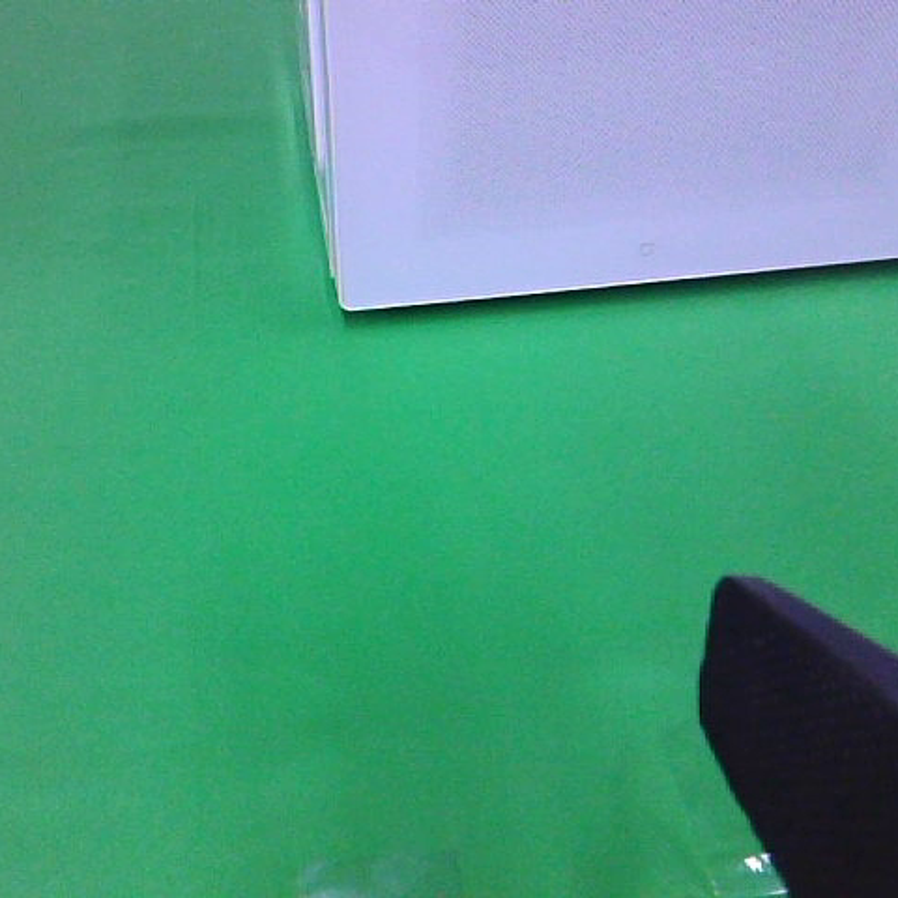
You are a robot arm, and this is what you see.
- How much more must the gripper move forward for its fingers to be level with the white box-shaped microwave oven located at [582, 152]? I need it in millimetres. Digits only.
= 418
- For a straight-on approach to the white box-shaped microwave oven located at [582, 152], what lateral and vertical repositioning does the gripper need first? I need it in millimetres. Digits only. Positive means right and up.
= [+140, +24]
